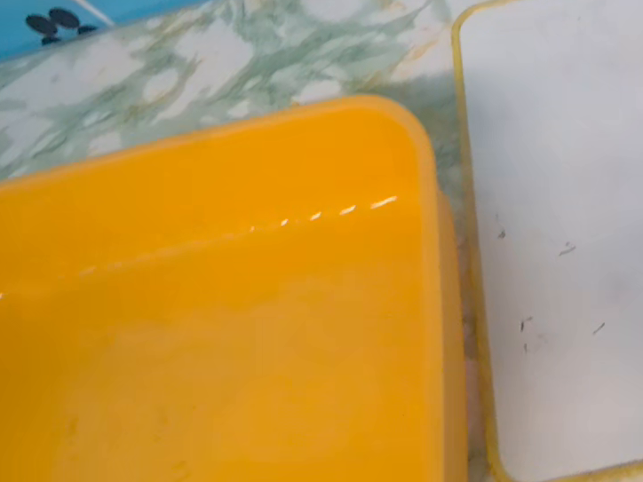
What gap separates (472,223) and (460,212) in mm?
11

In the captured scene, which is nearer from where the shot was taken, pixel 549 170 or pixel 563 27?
pixel 549 170

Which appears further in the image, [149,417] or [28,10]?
[28,10]

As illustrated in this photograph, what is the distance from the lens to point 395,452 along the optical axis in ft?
0.98

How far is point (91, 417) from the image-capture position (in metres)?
0.39

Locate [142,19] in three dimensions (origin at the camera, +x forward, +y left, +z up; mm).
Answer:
(592, 135, 173)

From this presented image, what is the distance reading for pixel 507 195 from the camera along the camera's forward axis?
1.074 ft

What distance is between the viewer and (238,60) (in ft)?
1.60

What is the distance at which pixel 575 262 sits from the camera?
0.957ft

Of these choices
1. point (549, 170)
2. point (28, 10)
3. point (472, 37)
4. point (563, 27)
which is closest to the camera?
point (549, 170)

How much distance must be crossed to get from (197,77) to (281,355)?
23.2 cm

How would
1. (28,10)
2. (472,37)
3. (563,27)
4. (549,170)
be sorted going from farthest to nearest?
(28,10) → (472,37) → (563,27) → (549,170)

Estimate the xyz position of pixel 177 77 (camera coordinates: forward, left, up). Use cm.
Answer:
(50.9, 9.4, 11.1)

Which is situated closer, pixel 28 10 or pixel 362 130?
pixel 362 130

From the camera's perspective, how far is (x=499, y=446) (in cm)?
27.6

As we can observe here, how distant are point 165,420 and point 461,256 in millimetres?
174

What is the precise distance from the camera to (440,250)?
0.26m

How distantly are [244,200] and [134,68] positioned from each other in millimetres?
201

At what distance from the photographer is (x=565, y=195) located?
0.31 m

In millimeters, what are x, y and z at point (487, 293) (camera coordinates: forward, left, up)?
(310, -85, -26)

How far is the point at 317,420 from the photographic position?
0.33 metres

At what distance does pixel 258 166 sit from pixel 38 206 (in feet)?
0.42

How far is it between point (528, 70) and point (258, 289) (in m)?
0.20
